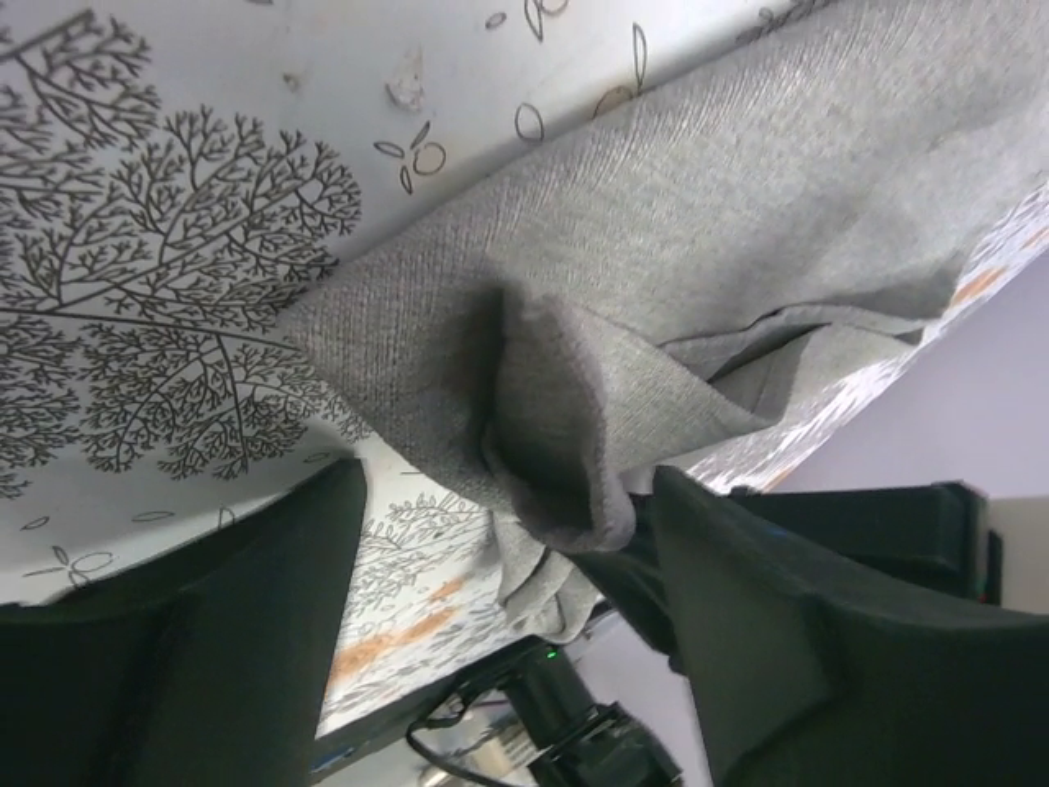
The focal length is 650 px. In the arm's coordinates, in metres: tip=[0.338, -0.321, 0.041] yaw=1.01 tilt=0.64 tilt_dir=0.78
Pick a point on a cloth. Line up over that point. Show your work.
Cloth: pixel (744, 236)
Spot straight below the gripper: (456, 414)
Gap right in the image ≈ 0.077 m
Gap up in the image ≈ 0.026 m
Image right, in the arm's axes = (cos(yaw), sin(yaw)) = (cos(1.01), sin(1.01)) = (0.532, 0.847)
Image up, in the arm's axes = (-sin(yaw), cos(yaw)) = (-0.847, 0.532)
Move = gap right × image right + gap up × image up = 0.077 × (0.532, 0.847) + 0.026 × (-0.847, 0.532) = (0.019, 0.079) m
New position = tip + move = (0.338, -0.321) + (0.019, 0.079) = (0.357, -0.242) m
Distance to move = √(0.019² + 0.079²) = 0.081 m
Lined up before moving (within 0.02 m)? 0.081 ≥ 0.02, so no
